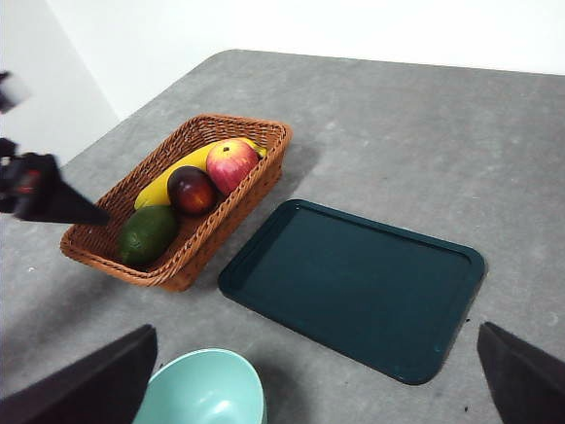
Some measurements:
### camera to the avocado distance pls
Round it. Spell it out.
Fifty-two centimetres

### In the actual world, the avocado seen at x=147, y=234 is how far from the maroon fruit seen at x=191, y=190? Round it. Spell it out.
Eight centimetres

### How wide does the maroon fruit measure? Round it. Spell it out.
Six centimetres

